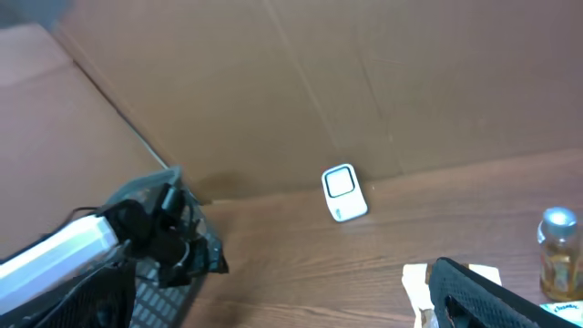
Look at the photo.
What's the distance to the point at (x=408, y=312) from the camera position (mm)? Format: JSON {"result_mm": 517}
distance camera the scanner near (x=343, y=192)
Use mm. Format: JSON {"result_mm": 745}
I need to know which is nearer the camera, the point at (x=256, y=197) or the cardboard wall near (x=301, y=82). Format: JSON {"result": "cardboard wall near (x=301, y=82)"}
